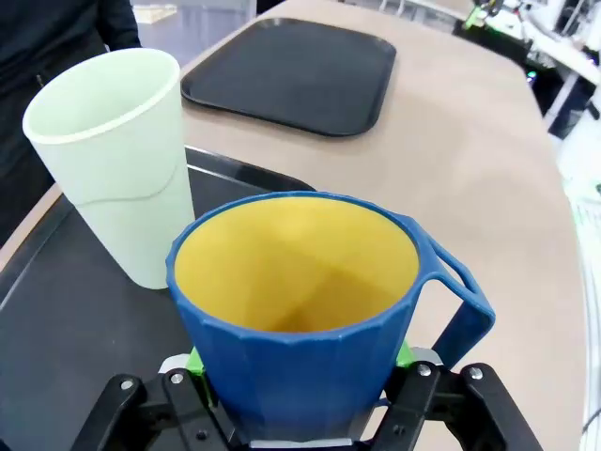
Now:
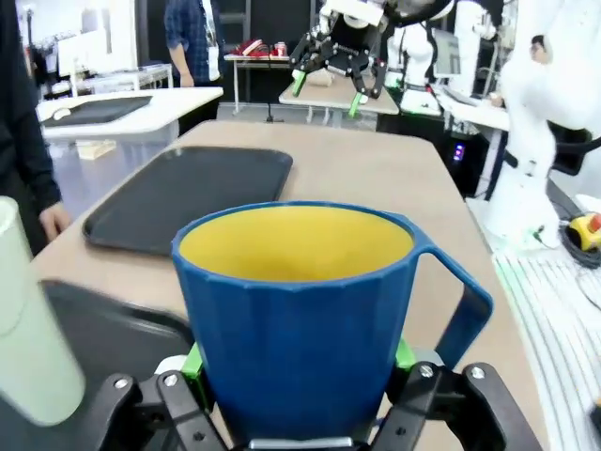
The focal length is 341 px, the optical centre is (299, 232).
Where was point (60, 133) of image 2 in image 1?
out of view
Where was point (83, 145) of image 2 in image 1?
[140, 8]
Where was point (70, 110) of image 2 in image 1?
out of view
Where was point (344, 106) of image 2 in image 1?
[429, 5]
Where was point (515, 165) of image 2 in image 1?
[596, 118]
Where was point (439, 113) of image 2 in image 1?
[520, 37]
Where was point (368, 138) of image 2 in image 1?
[463, 46]
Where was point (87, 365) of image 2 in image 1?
hidden
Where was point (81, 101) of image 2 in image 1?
out of view
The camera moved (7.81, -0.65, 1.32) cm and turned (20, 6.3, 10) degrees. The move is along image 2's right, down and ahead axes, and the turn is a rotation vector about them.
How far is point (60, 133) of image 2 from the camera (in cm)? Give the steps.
Same point in image 1: out of view, so can't triangulate
Depth ≈ 90.0 cm
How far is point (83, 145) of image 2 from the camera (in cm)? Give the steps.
Same point in image 1: (140, 8)
Lens distortion: too large to triangulate
Depth ≈ 306.2 cm
